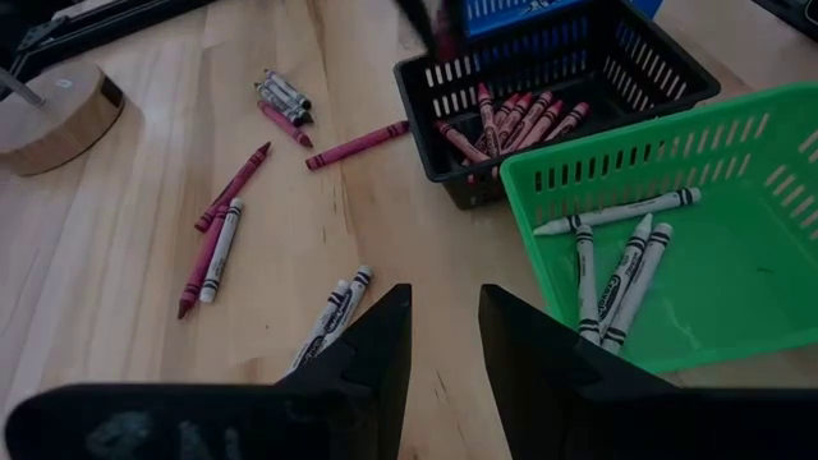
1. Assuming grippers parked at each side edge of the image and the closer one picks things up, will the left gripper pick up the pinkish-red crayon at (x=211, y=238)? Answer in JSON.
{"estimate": "yes"}
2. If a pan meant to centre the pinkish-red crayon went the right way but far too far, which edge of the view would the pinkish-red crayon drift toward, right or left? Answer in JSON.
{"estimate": "right"}
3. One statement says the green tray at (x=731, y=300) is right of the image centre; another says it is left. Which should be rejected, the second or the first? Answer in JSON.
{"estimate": "the second"}
